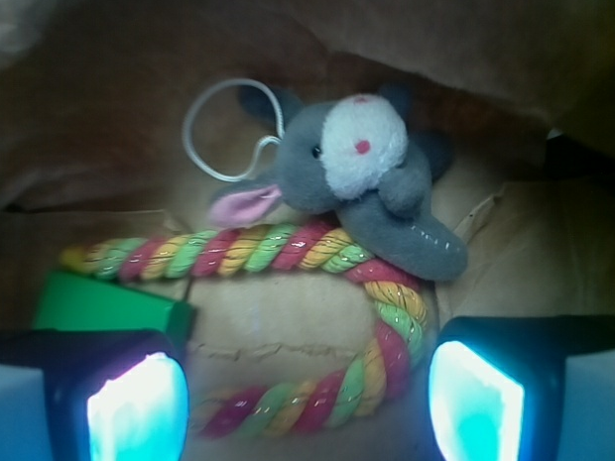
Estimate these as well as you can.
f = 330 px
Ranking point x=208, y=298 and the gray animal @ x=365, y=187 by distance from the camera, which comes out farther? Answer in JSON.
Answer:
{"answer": "point x=208, y=298"}
